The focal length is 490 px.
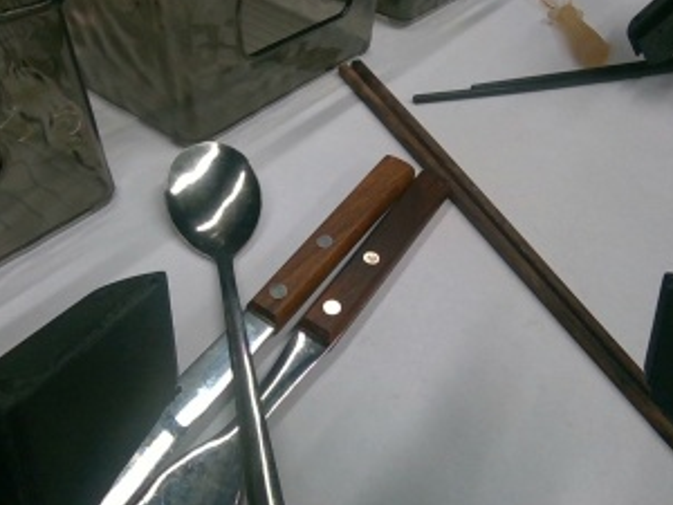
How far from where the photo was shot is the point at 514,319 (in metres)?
0.18

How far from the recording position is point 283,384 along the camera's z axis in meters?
0.15

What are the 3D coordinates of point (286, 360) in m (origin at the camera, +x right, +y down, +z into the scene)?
(-0.016, 0.034, 0.153)

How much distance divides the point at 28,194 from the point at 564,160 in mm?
238

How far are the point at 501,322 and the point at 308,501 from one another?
0.09 metres

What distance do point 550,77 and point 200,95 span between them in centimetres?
22.0

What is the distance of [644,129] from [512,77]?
0.09 meters

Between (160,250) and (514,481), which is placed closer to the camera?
(514,481)

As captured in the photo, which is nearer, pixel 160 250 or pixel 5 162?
pixel 5 162

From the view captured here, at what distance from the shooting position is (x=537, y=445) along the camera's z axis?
0.14m

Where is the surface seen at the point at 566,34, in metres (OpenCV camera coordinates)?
(0.171, -0.162, 0.350)

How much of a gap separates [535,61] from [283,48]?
0.18 m

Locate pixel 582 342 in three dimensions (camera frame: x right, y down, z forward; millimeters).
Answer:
(89, 32, 169)

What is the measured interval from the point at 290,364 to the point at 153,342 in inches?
3.13

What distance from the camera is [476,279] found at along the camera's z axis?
187 mm

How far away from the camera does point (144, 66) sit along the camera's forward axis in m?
0.20

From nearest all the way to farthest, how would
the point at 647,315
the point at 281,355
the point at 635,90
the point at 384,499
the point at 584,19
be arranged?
the point at 384,499
the point at 281,355
the point at 647,315
the point at 635,90
the point at 584,19

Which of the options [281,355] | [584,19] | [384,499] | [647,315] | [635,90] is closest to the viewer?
[384,499]

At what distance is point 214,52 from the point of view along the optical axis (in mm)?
202

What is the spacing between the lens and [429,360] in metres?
0.16

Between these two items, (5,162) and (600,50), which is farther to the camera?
(600,50)

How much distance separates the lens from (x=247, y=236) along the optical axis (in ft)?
0.62

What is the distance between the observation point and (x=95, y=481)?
6.5 centimetres
